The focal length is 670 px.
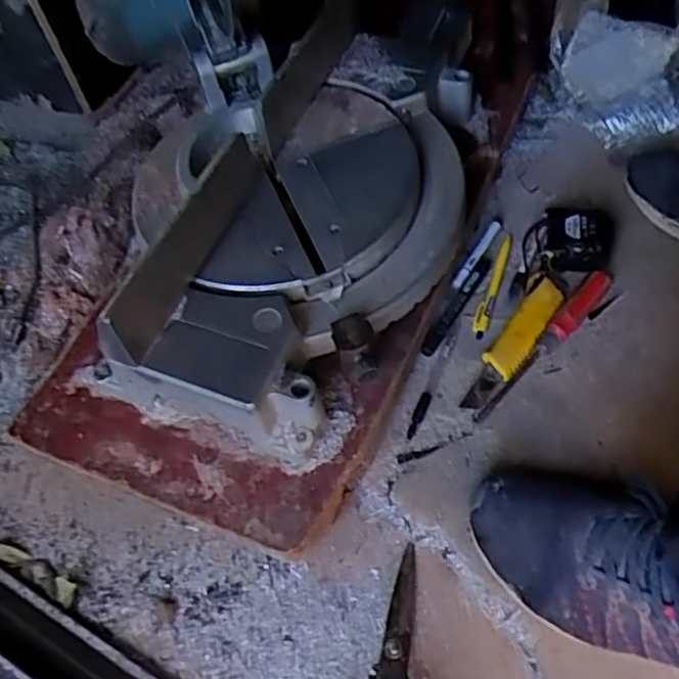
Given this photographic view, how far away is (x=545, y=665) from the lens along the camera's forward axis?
1.644 feet

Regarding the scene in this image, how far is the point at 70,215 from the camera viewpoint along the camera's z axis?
2.344ft

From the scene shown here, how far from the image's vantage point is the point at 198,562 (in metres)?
0.565

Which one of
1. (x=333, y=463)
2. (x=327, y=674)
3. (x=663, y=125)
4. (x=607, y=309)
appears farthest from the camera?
(x=663, y=125)

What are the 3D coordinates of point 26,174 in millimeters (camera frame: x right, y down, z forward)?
(-378, -199, 814)

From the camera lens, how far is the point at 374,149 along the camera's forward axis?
677mm

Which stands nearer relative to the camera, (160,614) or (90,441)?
(160,614)

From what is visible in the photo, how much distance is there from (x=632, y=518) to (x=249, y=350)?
314 millimetres

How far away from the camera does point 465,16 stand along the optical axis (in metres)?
0.840

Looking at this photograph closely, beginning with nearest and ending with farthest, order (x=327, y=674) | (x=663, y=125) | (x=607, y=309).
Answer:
1. (x=327, y=674)
2. (x=607, y=309)
3. (x=663, y=125)

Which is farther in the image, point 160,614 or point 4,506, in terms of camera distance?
point 4,506

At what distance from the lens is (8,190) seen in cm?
80.7

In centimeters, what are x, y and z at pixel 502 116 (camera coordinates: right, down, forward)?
(19.2, -26.3, 79.3)

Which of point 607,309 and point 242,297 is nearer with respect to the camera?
point 242,297

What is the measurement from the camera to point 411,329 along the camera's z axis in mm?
632

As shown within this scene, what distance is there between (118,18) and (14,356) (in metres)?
0.347

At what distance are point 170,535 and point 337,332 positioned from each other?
0.745ft

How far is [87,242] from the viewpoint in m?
0.698

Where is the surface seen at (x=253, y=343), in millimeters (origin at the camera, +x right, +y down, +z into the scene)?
(-71, 3, 554)

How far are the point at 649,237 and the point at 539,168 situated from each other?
154mm

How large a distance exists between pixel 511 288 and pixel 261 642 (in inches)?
16.04

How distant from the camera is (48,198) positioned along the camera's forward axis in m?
0.783

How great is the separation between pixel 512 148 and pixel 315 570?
1.762 ft
